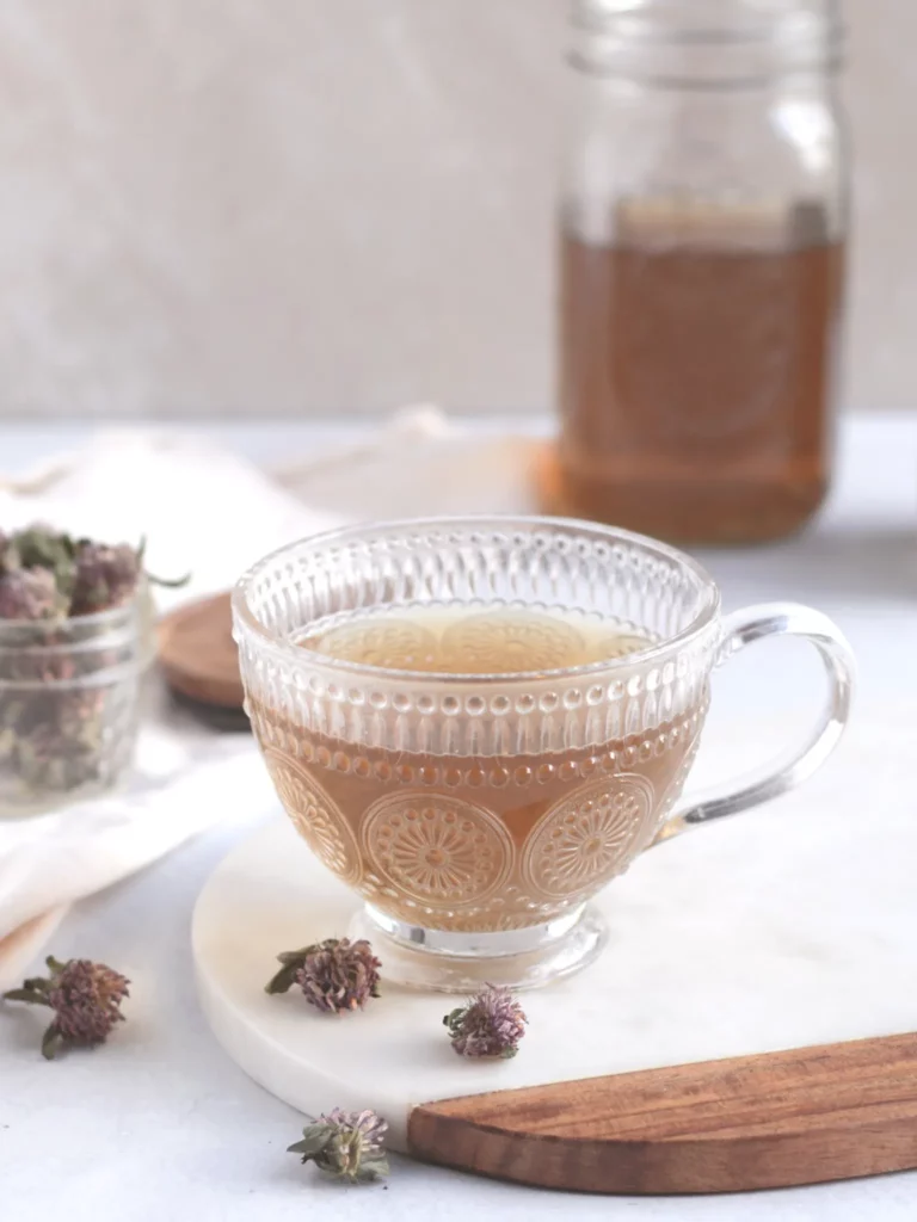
> is the amber liquid in jar at (697,380) nearer to camera compared to the cup handle at (816,742)
Write 1 for yes and 0 for no.
0
> is the dried flower on table at (330,974) nearer to camera compared to the point at (898,806)
Write 1 for yes and 0 for no.
1
> is the point at (31,47) nearer to camera compared to the clear glass cup with handle at (503,727)
Write 1 for yes and 0 for no.
0
